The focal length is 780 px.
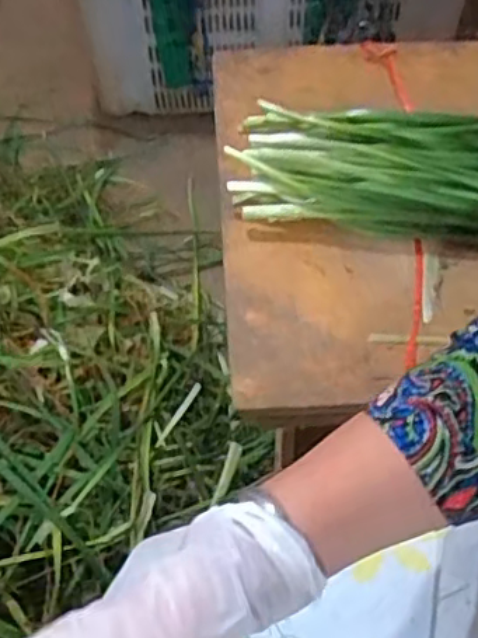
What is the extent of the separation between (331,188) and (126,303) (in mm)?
489

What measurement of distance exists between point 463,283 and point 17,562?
0.523m

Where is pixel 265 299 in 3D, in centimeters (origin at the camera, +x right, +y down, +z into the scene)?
(1.9, -1.3, 58.0)

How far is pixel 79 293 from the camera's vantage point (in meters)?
0.986

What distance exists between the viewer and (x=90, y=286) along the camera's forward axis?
1.013 metres

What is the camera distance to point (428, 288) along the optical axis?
591 millimetres

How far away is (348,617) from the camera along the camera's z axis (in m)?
0.471

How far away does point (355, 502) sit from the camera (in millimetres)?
341

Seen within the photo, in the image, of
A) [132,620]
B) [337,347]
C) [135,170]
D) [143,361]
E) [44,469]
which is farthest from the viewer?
[135,170]

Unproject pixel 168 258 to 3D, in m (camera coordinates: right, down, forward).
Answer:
(-0.105, -0.088, 1.176)

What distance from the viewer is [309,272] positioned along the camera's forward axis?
1.970 feet

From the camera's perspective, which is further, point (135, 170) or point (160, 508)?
point (135, 170)

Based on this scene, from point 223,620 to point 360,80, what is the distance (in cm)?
55.1

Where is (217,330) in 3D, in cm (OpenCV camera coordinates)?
(-3.0, 1.7, 108.0)

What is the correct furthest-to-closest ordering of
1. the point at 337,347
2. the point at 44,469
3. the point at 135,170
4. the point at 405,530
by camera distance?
1. the point at 135,170
2. the point at 44,469
3. the point at 337,347
4. the point at 405,530

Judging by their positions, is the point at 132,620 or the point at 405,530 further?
the point at 405,530

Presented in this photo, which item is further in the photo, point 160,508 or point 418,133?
point 160,508

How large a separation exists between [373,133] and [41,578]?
55.9 cm

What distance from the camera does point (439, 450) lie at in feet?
1.130

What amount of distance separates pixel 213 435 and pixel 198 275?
0.309m

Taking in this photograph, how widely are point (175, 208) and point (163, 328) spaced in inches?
10.31

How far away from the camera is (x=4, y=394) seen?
2.738ft

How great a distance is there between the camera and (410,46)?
734 millimetres
